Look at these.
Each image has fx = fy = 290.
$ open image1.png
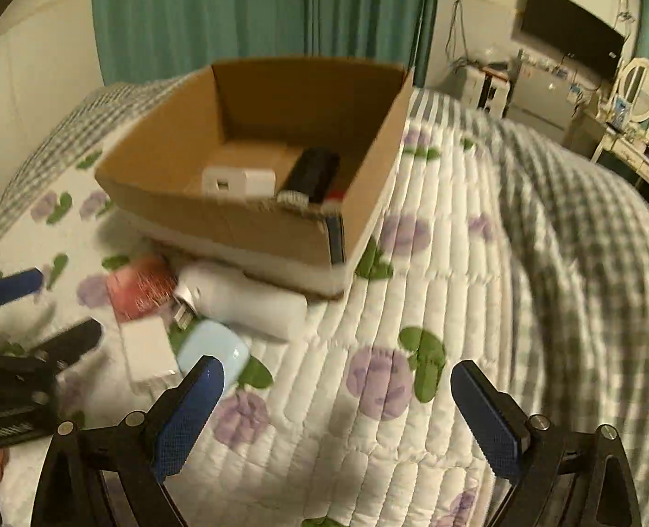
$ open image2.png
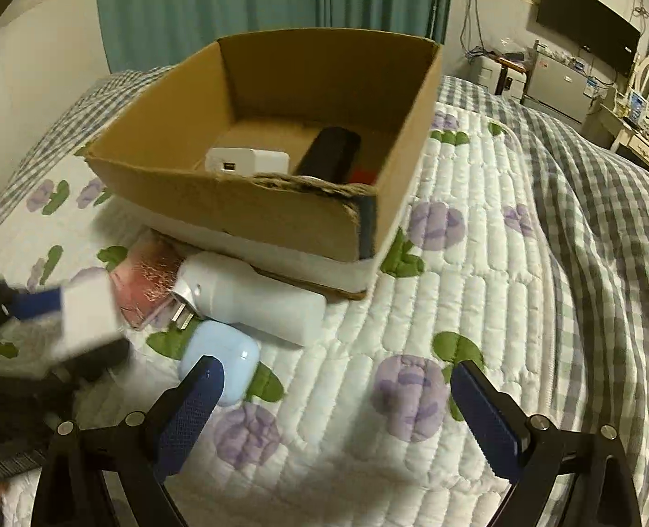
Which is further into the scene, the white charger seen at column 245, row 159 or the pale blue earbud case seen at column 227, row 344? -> the white charger
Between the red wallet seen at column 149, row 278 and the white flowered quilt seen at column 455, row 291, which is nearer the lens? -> the white flowered quilt
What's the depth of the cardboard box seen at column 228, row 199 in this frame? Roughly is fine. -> ~12 centimetres
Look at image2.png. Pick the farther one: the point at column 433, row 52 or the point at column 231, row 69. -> the point at column 231, row 69
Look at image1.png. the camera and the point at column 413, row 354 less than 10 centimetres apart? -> nope
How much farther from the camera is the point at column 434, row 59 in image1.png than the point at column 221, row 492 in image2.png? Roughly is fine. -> 138 centimetres
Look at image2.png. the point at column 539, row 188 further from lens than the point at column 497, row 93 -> nope
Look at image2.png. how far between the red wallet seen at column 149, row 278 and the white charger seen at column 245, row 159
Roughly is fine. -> ~12 centimetres
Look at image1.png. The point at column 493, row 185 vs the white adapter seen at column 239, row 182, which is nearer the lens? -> the white adapter seen at column 239, row 182
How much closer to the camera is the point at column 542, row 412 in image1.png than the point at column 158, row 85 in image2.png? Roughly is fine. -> 6 centimetres
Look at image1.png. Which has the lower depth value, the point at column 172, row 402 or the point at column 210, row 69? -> the point at column 172, row 402
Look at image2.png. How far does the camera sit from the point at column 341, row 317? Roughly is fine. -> ~18 centimetres
